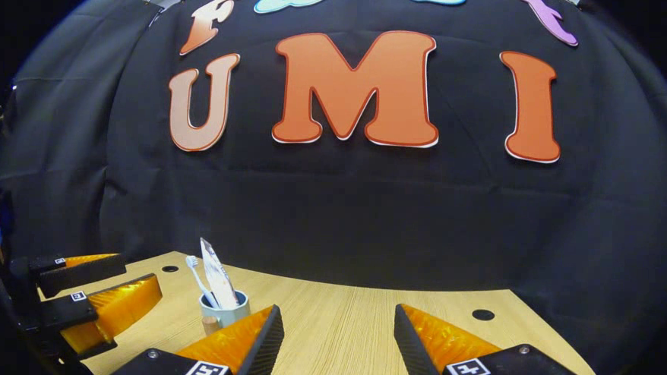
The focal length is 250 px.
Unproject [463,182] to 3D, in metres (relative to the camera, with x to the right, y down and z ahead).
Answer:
(0.246, -0.015, 0.416)

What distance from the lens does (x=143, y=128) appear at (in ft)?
1.915

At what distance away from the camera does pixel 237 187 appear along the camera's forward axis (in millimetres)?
539

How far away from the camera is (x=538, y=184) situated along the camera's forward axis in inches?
14.18

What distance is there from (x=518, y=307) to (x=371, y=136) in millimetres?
527

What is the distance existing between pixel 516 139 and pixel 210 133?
26.83 inches

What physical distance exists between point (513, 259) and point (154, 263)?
0.943 meters

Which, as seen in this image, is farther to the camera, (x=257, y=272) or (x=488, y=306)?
(x=257, y=272)

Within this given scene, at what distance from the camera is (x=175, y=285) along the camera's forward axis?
1.450 ft

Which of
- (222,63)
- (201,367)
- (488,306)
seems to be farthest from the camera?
(222,63)

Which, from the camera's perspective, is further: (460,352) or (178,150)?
(178,150)

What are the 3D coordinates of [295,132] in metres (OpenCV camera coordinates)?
(-0.075, -0.127, 0.475)

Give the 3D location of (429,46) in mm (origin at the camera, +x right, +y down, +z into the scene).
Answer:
(187, -321, 378)

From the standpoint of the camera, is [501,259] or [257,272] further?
[257,272]

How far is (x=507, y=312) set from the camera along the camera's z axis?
0.344 metres

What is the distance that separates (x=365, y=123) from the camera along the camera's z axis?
0.441 meters

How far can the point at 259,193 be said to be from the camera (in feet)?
1.730

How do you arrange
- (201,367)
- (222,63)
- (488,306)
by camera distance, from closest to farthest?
1. (201,367)
2. (488,306)
3. (222,63)

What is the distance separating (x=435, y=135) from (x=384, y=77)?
15.9 cm

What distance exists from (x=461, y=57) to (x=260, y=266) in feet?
2.348

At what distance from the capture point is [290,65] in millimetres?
448

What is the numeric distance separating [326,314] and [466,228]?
0.340m

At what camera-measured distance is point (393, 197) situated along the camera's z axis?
1.503ft
